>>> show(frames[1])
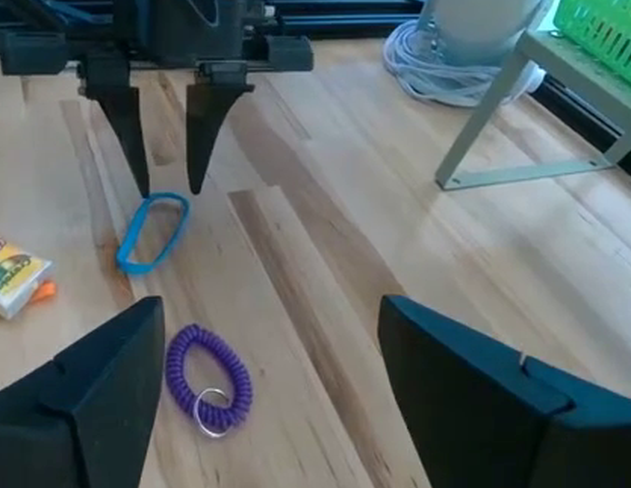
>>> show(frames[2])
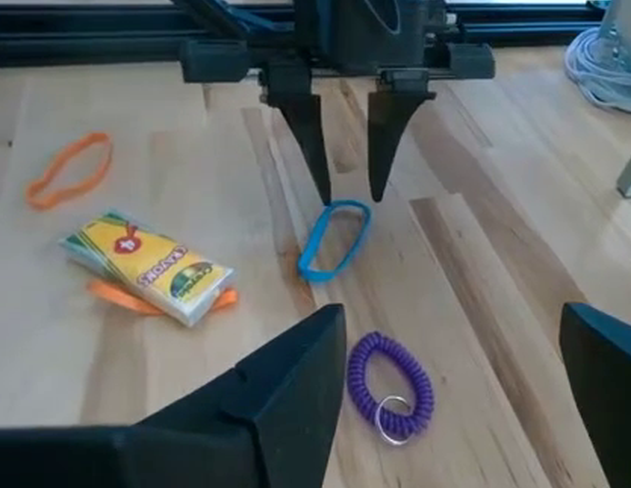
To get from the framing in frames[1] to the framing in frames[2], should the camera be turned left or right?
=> Left.
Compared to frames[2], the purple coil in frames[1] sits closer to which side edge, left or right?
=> Left.
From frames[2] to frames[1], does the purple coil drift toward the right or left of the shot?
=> Left.
